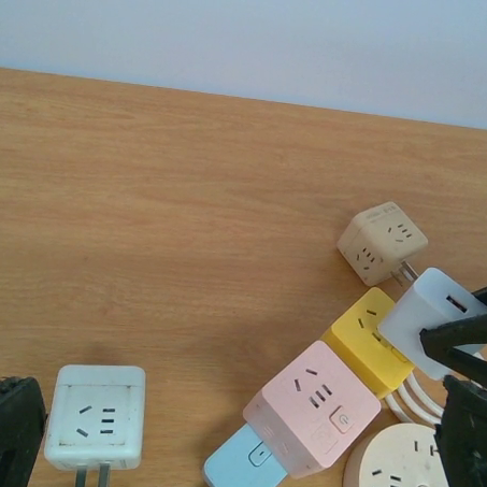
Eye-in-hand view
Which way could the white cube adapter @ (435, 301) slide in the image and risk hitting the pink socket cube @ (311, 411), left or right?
left
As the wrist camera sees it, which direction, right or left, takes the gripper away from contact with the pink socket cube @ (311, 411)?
left
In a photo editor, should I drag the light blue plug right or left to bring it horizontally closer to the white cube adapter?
right
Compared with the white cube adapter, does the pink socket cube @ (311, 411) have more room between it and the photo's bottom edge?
no
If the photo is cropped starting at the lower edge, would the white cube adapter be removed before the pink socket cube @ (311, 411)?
no
